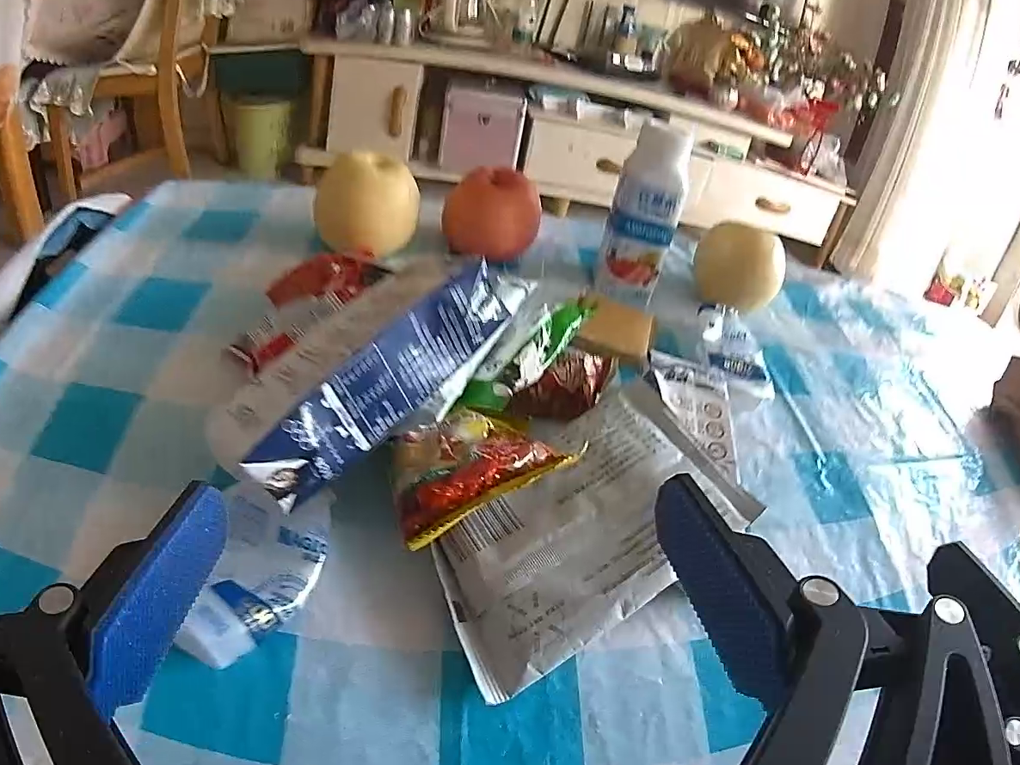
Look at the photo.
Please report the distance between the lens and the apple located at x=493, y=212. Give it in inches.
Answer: approx. 14.8 in
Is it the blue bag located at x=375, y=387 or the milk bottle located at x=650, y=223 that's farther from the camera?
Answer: the milk bottle
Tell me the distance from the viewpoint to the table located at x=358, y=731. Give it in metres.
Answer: approx. 0.150 m
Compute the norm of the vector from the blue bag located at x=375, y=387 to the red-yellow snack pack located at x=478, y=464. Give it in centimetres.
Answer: approx. 4.8 cm
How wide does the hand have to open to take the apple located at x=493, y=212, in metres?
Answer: approx. 0.075 m
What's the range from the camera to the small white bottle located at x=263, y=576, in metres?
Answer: approx. 0.177 m
